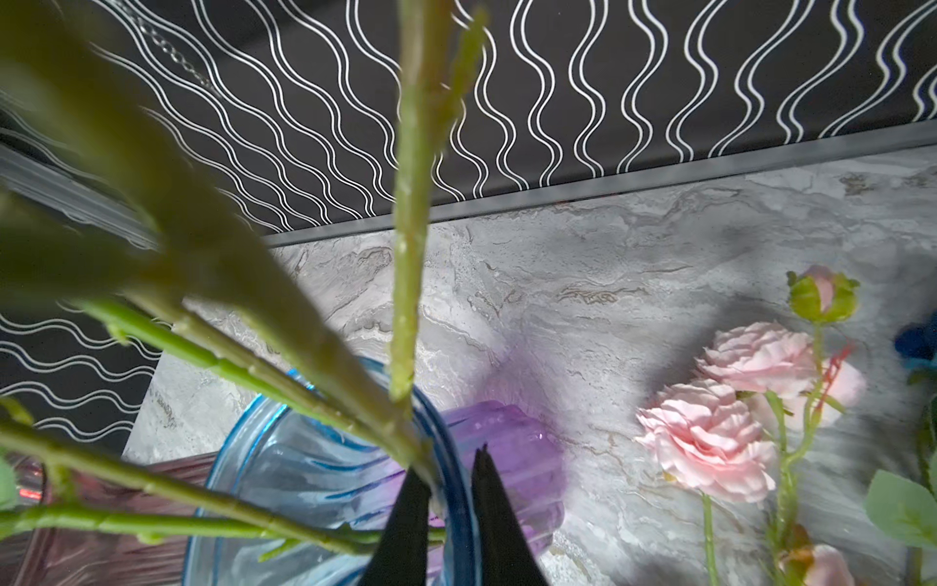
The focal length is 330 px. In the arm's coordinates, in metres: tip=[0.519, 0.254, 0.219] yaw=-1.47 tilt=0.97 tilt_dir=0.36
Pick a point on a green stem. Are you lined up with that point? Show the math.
Green stem: at (411, 436)
Where the gripper would land, going straight down: (456, 474)
Gap right in the picture ≈ -0.009 m
Gap up in the picture ≈ 0.009 m
Picture right, in the arm's axes = (cos(yaw), sin(yaw)) = (cos(-1.47), sin(-1.47)) = (0.101, -0.995)
Picture up, in the arm's axes = (-sin(yaw), cos(yaw)) = (0.995, 0.101)
Move = gap right × picture right + gap up × picture up = -0.009 × (0.101, -0.995) + 0.009 × (0.995, 0.101) = (0.008, 0.010) m
Target = tip + move = (0.519, 0.254) + (0.008, 0.010) = (0.527, 0.264) m
Length of the move = √(0.008² + 0.010²) = 0.013 m
Lined up (within 0.02 m)? 0.013 < 0.02, so yes
